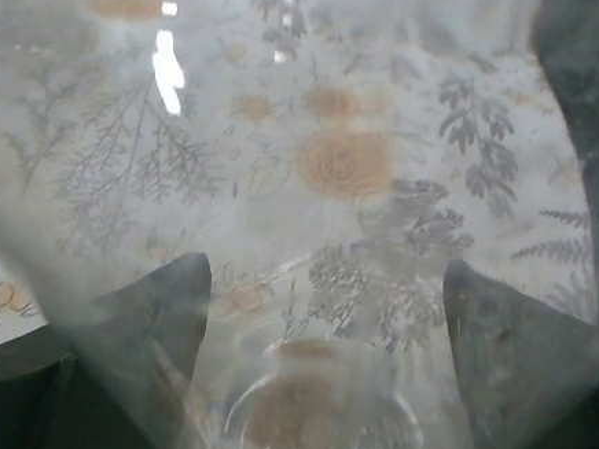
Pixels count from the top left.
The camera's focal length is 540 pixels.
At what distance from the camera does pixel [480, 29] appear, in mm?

282

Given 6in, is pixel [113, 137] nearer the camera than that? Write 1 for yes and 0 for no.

0

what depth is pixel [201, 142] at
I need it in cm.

25.1

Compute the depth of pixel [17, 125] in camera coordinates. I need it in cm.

26.0

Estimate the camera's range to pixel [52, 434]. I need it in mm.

79

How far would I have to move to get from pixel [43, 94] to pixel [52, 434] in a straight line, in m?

0.228

